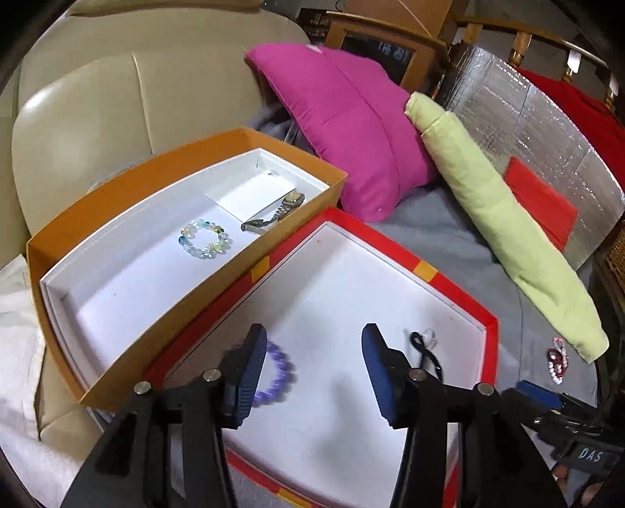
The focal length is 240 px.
Is pixel column 194, row 80 at a shallower depth than the orange box at column 116, row 188?
=> no
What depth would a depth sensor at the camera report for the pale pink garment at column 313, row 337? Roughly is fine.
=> no pale pink garment in view
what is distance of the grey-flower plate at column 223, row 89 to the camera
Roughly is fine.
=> not found
